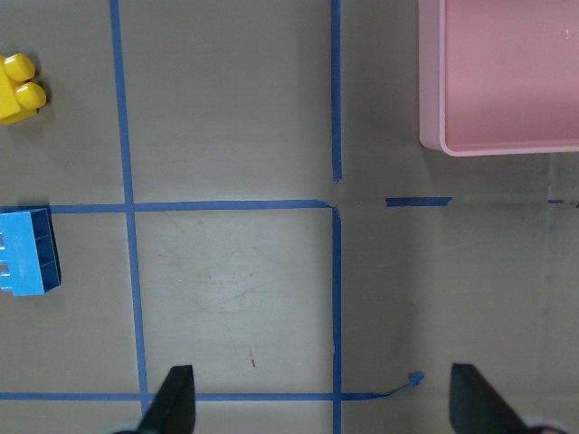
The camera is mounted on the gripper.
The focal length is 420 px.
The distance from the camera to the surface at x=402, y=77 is 45.5 centimeters.
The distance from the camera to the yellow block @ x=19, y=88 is 44.3 centimeters.
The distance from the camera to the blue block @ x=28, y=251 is 46.4 centimeters.
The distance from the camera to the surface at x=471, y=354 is 50.2 centimeters.
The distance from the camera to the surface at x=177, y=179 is 48.0 centimeters.
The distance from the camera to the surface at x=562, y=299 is 48.9 centimeters.
